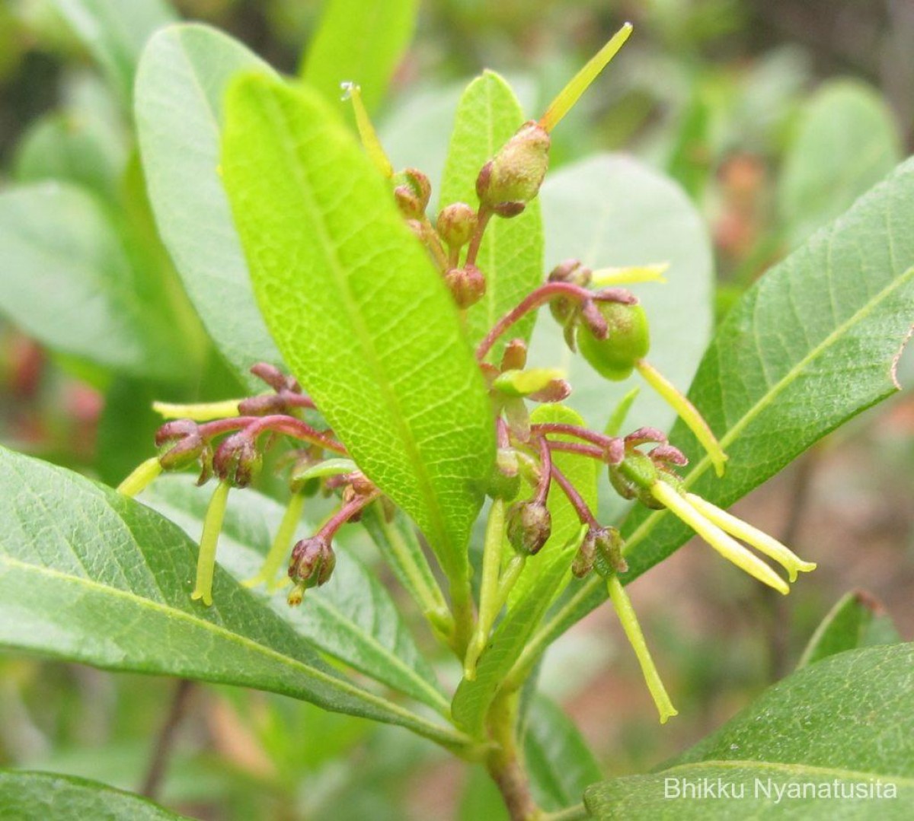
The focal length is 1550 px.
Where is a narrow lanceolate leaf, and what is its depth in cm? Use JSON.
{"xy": [358, 310], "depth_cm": 7.2}
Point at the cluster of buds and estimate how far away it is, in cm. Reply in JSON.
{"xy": [510, 392], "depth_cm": 8.0}
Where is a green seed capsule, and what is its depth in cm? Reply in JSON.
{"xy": [616, 341], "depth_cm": 8.1}
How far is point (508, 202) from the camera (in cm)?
8.3
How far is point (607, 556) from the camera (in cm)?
8.3
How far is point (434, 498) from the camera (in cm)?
8.1
